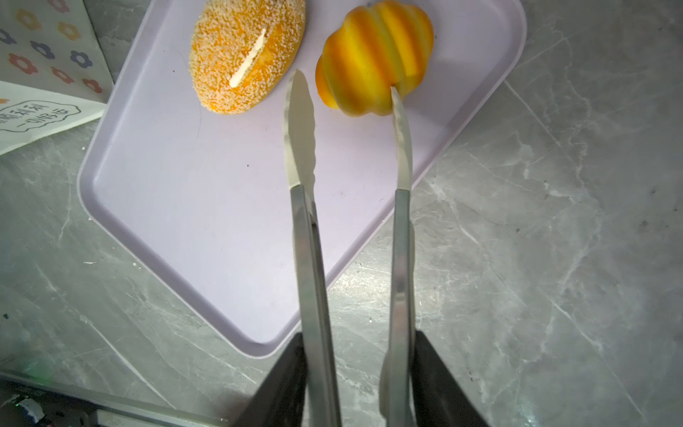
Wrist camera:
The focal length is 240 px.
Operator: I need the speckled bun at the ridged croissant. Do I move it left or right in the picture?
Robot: right
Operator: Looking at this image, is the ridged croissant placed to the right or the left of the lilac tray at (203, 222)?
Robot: right
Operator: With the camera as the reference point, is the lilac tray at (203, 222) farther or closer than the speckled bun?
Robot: farther
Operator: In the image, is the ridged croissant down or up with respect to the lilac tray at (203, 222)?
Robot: up
